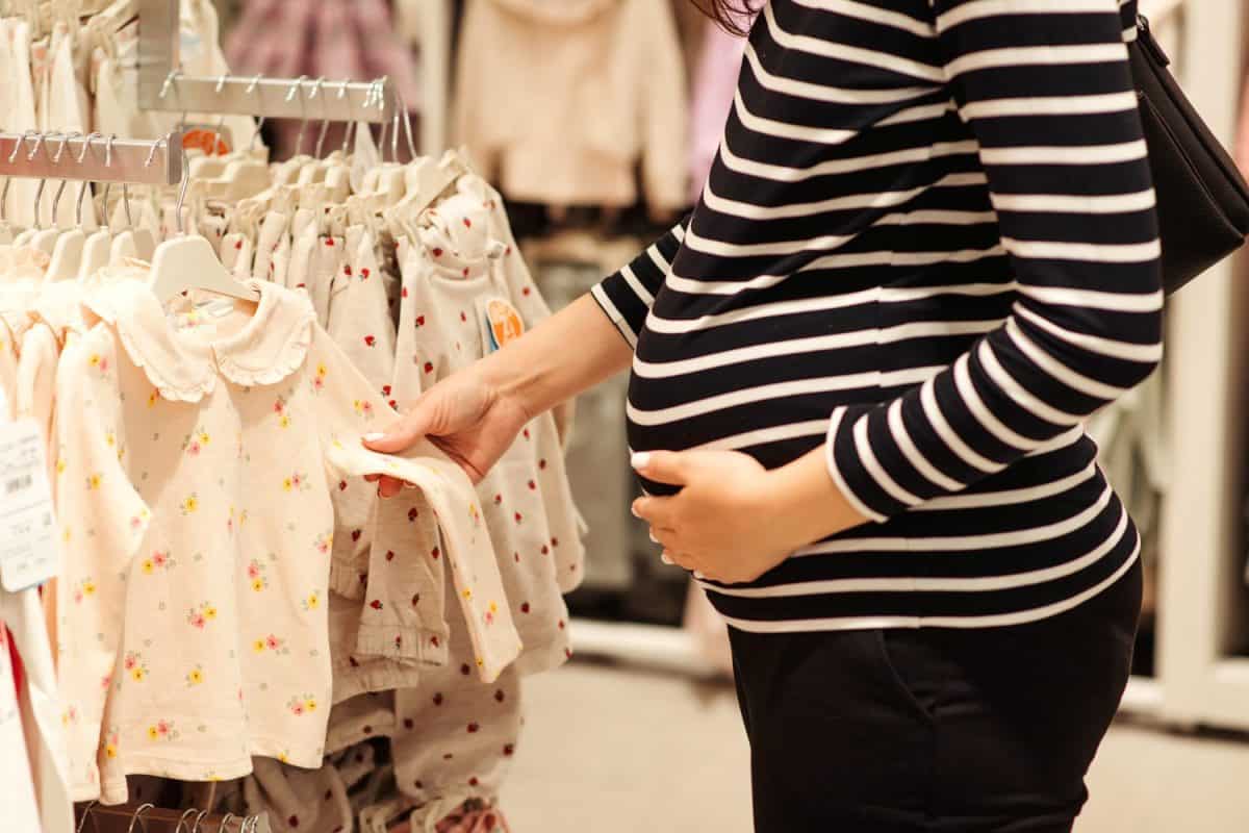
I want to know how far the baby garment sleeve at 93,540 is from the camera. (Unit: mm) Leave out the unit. 1540
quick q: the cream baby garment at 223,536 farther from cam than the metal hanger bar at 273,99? no
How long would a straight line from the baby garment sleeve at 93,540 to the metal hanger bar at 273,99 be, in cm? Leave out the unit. 57.8
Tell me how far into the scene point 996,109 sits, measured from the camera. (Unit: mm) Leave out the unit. 1319
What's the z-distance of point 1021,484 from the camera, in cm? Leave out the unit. 141.2
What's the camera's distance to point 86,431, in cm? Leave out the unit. 153.8
